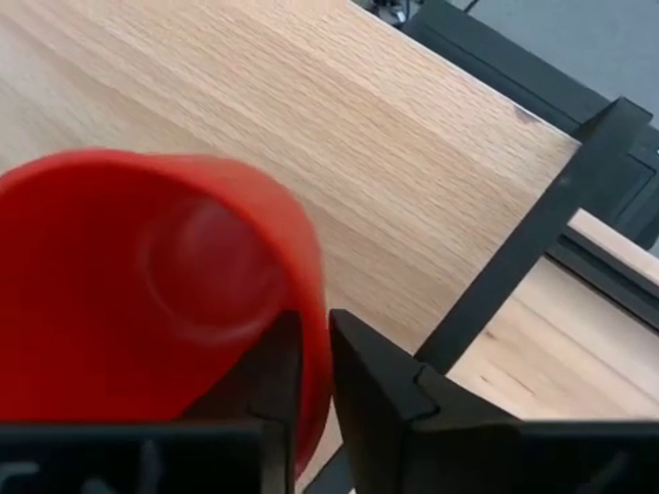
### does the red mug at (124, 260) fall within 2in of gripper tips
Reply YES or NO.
NO

